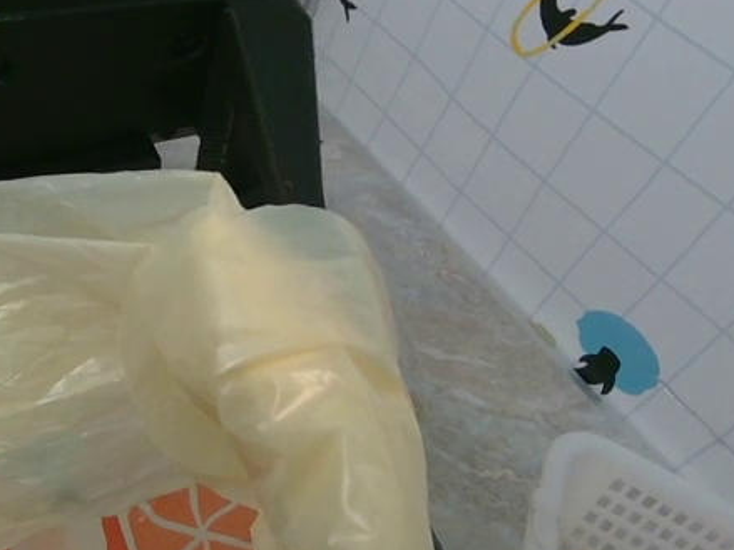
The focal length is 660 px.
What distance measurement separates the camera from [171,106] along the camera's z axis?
0.154 m

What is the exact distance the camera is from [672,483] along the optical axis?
0.383m

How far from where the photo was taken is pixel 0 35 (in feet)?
0.382

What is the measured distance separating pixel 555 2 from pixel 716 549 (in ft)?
1.531

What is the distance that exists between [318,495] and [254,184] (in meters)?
0.087

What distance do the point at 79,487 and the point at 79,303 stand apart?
0.109ft

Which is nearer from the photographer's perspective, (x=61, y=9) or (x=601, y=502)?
(x=61, y=9)

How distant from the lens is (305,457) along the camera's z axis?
0.236 ft

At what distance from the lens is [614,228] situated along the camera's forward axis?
594 millimetres

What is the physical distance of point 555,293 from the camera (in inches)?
25.60

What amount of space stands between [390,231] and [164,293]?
1.928ft

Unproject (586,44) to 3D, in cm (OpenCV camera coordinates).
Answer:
(19.7, -20.7, 58.7)

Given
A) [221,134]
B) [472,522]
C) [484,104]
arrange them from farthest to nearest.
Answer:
1. [484,104]
2. [472,522]
3. [221,134]

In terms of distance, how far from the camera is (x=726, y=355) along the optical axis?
53.9 cm

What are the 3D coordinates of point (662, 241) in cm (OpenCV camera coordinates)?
(25.5, -2.9, 56.3)

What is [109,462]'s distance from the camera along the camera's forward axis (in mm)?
108

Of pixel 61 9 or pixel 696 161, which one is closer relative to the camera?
pixel 61 9

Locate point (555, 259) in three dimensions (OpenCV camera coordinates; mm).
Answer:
(185, -15, 645)

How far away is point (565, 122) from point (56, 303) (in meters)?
0.585

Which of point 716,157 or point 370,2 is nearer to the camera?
point 716,157

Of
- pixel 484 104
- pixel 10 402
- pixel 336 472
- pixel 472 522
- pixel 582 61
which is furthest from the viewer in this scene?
pixel 484 104

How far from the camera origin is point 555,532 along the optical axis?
12.67 inches

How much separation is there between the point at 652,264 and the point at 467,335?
17.3 centimetres
